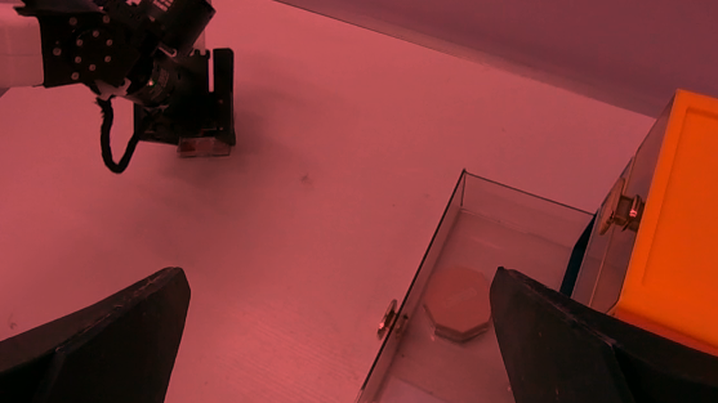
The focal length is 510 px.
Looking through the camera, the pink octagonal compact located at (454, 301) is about 0.477 m away.
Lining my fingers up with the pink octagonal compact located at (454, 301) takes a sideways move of 0.110 m to the right.
